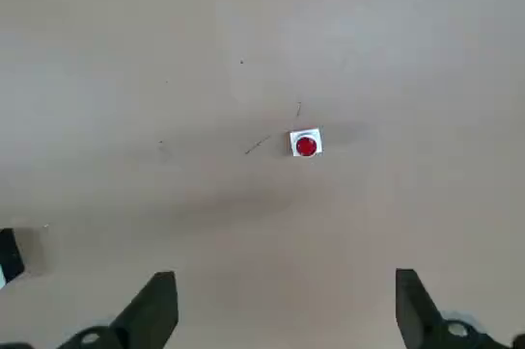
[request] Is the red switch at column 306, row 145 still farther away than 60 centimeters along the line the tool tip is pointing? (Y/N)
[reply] N
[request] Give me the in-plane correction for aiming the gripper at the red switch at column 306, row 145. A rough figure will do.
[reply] right: 0 centimeters; up: 2 centimeters
